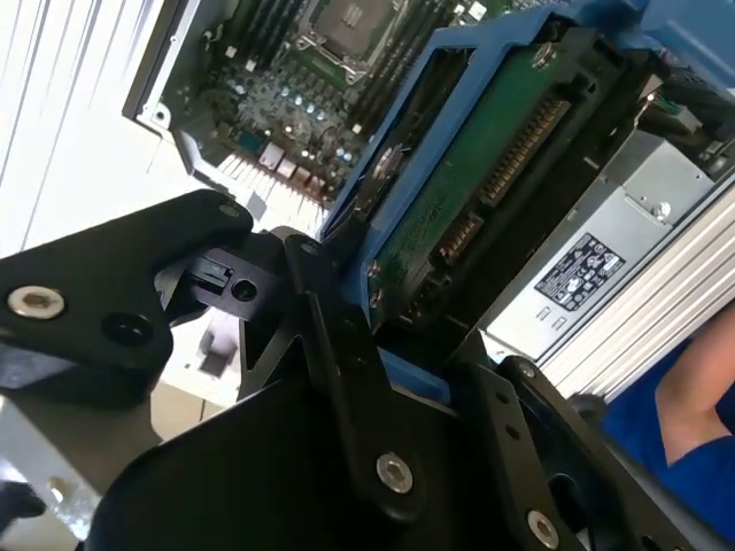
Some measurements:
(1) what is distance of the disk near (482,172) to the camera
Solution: 4 inches
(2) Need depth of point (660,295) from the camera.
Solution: 16 inches
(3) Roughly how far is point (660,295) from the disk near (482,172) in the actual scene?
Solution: 15 inches
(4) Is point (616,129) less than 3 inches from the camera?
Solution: No
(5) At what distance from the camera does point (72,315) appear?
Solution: 3 inches
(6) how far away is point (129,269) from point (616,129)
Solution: 4 inches
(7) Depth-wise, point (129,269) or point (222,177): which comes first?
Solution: Point (129,269)
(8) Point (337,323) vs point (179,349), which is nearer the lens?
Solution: Point (337,323)
